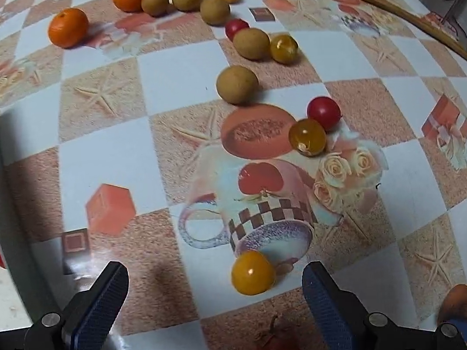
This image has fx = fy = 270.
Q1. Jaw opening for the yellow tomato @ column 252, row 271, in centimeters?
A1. I'd put it at 2.1 cm.

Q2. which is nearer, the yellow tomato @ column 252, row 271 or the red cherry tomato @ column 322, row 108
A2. The nearer one is the yellow tomato.

